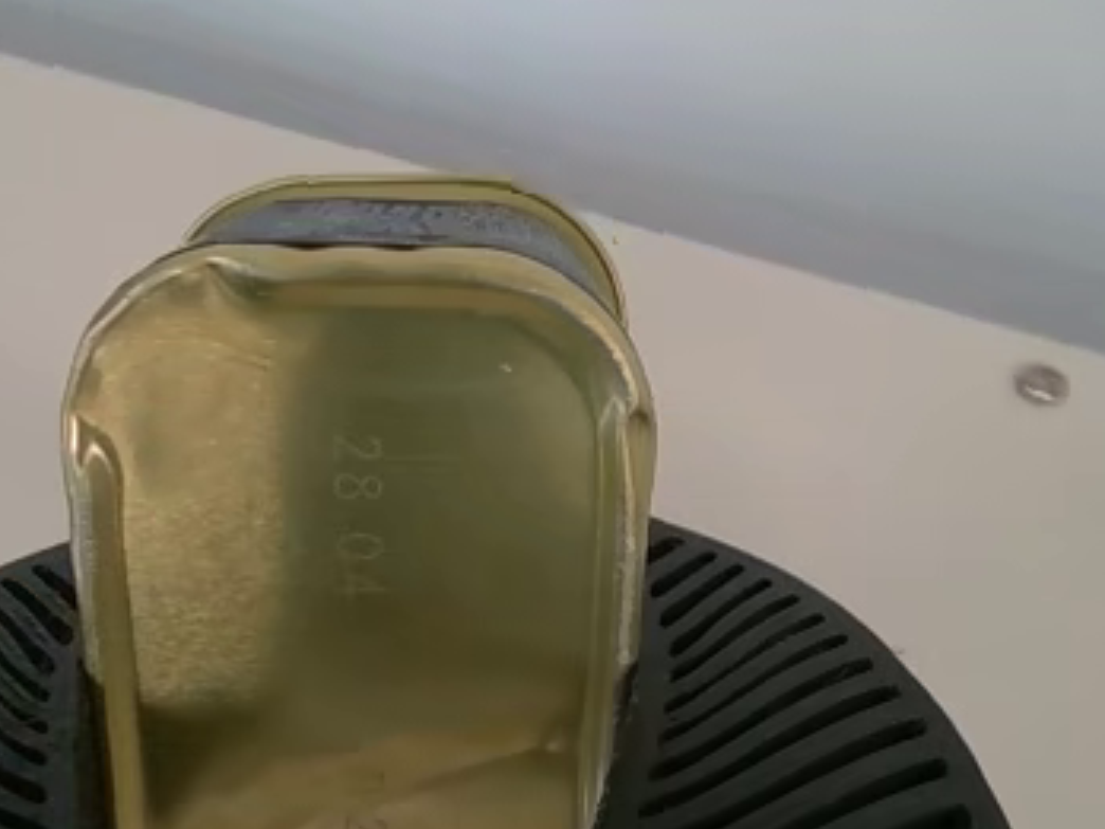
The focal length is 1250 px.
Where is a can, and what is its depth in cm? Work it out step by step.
Location: (357, 420)
Opposite edges: (90, 668), (627, 668)
Span in the image = 627 - 90 = 537 px
Actual span ≈ 4.3 cm
Distance from the camera = focal length × actual span / span in the image = 1250 × 4.3 / 537 = 10.0 cm
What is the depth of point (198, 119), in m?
0.481
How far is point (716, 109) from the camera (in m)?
0.420
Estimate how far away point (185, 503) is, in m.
0.095
